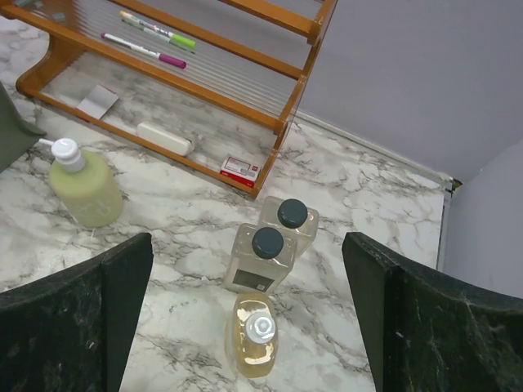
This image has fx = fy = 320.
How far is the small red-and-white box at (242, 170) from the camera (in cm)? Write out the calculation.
Actual span: about 6.8 cm
Edge pixels: (223, 162), (256, 177)
Span in pixels = sqrt((256 - 223)^2 + (177 - 162)^2) = 36 px
Distance = focal length * actual span / span in pixels = 320 * 6.8 / 36 = 60.4 cm
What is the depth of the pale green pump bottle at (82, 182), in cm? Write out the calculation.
Actual span: about 7.2 cm
Edge pixels: (61, 198), (107, 165)
Span in pixels = sqrt((107 - 61)^2 + (198 - 165)^2) = 57 px
Distance = focal length * actual span / span in pixels = 320 * 7.2 / 57 = 40.4 cm
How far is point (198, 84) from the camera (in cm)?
49.6
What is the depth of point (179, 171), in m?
0.595
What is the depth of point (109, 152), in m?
0.589
